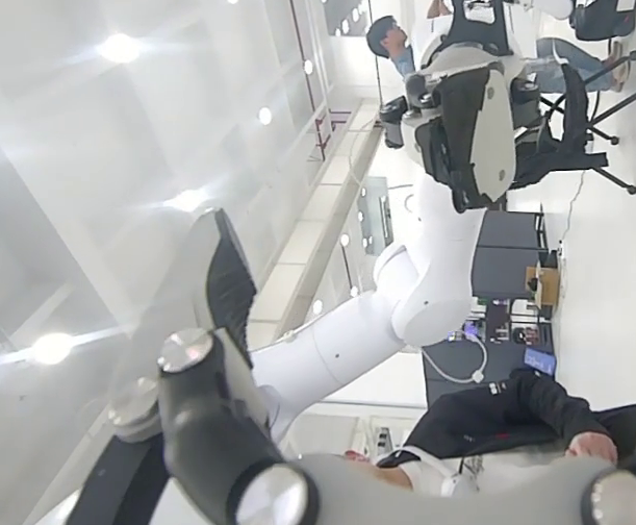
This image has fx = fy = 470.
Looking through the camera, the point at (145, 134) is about 469 centimeters away.
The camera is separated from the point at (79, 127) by 422 centimeters.
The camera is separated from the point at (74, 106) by 415 centimeters.
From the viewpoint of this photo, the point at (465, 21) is 22 centimeters away.
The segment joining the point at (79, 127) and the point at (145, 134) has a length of 56 centimeters.
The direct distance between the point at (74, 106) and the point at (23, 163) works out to 56 centimeters.
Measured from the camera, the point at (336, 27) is 625 centimeters away.
